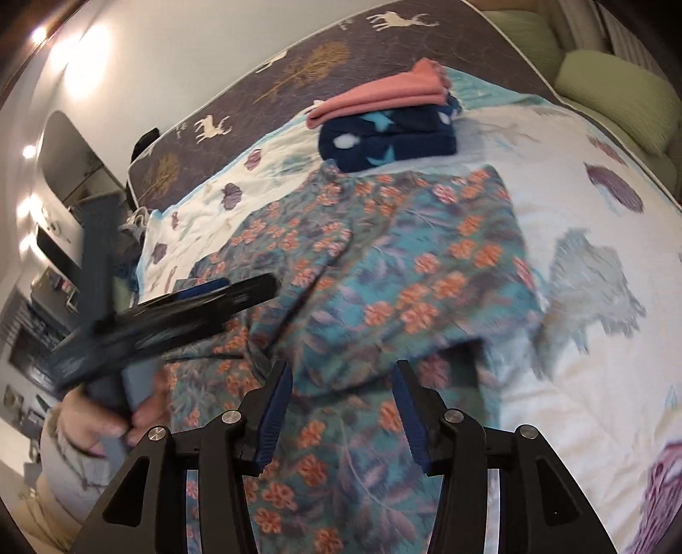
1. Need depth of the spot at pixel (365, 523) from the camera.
approximately 9.5 cm
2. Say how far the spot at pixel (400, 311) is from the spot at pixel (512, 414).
approximately 8.9 cm
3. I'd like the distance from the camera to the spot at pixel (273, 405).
approximately 8.6 cm
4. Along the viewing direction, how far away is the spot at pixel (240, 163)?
approximately 78.6 cm
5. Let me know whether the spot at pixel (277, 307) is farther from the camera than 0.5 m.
no
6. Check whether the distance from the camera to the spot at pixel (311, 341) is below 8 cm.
no
